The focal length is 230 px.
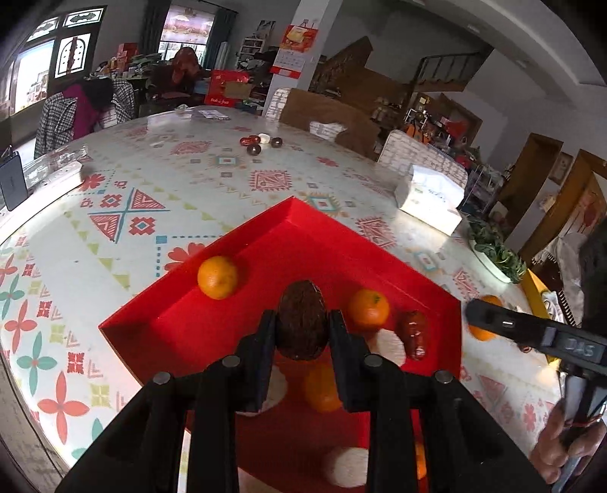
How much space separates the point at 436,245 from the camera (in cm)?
37.8

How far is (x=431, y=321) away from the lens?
0.227 meters

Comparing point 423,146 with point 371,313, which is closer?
point 371,313

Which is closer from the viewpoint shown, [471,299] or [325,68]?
[471,299]

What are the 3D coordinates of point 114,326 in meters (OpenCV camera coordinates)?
(-0.116, 0.044, 0.105)

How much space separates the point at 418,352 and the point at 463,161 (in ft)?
9.881

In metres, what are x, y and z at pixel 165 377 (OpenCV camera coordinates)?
(-0.049, 0.043, 0.065)

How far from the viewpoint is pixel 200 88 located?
2498 millimetres

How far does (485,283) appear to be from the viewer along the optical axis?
1.144 feet

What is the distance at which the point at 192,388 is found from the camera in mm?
65

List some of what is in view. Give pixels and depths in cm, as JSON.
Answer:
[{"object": "brown oval fruit", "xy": [302, 322], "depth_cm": 10.7}, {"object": "red tray", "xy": [242, 261], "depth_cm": 21.1}]

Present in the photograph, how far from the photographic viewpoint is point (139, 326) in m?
0.128

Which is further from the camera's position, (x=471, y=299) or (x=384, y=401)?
(x=471, y=299)

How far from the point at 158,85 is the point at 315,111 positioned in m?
2.955

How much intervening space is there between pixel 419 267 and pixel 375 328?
0.171 meters

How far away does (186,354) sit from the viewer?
13.4cm

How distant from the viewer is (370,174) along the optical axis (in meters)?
0.549

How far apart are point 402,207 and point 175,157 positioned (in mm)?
429
